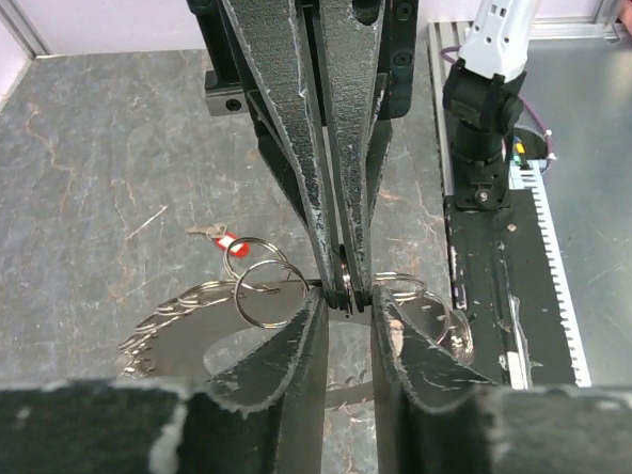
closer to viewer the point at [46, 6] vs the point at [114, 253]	The point at [114, 253].
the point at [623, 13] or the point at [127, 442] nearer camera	The point at [127, 442].
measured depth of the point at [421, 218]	57.7 centimetres.
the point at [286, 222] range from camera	60.0 centimetres.
